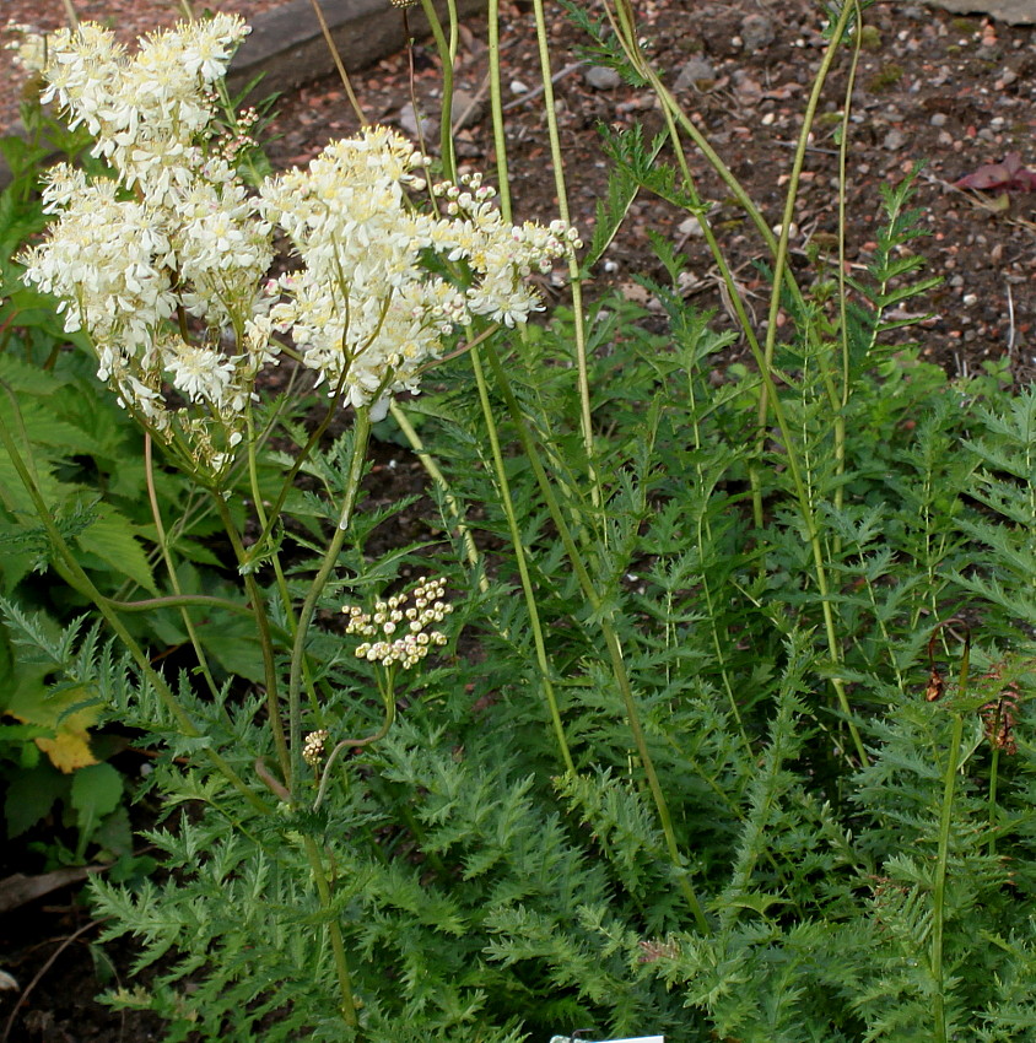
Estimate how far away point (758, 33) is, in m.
4.51
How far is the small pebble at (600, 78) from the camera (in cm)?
446.1
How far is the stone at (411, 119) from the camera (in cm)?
431.2
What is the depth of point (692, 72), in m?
4.42
